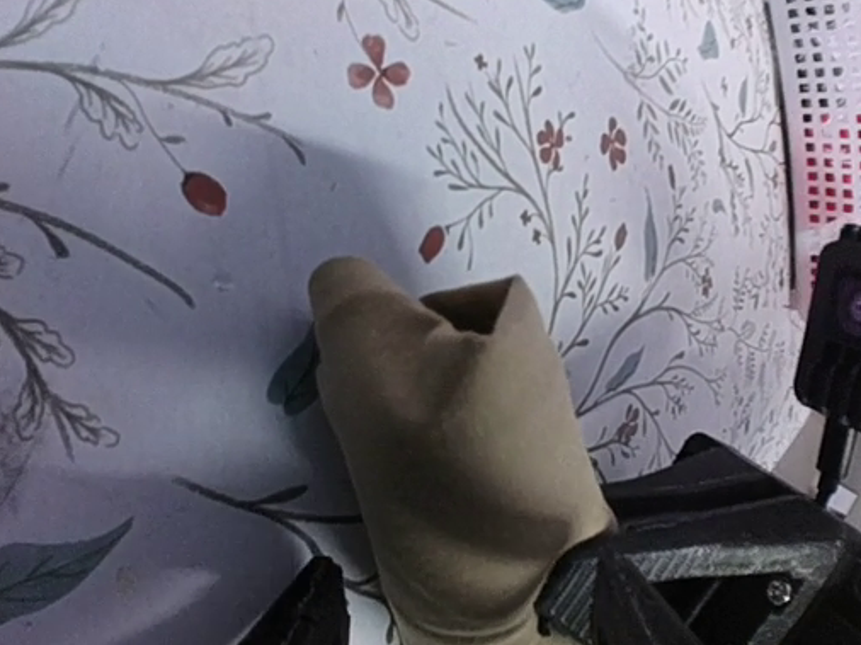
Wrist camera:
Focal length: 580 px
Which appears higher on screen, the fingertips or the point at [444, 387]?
In the camera image, the point at [444, 387] appears higher than the fingertips.
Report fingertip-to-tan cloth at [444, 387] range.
Right now, the tan cloth is 1.7in from the gripper tips.
